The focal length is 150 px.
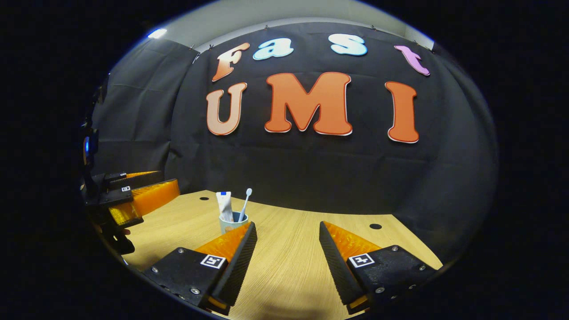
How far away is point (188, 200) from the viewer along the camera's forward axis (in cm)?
68.9

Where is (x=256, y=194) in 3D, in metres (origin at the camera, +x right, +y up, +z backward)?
(-0.139, -0.165, -0.655)

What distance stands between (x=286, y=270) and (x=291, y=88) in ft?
2.180

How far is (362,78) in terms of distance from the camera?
37.6cm

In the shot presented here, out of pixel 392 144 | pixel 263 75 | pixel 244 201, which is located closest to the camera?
pixel 392 144

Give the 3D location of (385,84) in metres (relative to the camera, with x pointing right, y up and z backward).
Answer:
(0.369, 0.333, -0.349)

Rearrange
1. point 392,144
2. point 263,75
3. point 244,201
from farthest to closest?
point 244,201
point 263,75
point 392,144

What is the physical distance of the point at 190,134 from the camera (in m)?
0.692

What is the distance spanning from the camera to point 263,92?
1.692 feet

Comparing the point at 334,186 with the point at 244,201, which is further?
the point at 244,201

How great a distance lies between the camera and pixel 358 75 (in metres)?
0.378

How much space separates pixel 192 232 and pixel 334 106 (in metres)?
0.739

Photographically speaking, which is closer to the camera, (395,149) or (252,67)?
(395,149)

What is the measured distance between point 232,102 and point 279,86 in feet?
0.786

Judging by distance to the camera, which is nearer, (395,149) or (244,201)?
(395,149)

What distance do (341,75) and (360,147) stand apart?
1.026ft

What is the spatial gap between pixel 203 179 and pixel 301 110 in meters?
0.690

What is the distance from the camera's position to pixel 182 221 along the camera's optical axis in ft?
1.490

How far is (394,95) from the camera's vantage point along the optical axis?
1.134 ft

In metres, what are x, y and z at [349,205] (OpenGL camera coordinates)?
(0.261, -0.191, -0.521)

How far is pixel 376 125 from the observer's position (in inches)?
16.07

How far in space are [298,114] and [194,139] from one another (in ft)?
2.008

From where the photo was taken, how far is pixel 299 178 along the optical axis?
0.561 m
